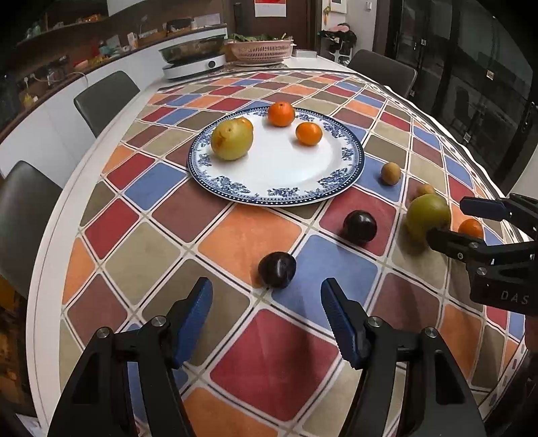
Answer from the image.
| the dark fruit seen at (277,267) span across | 0.025 m |
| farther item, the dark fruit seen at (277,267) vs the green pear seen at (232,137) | The green pear |
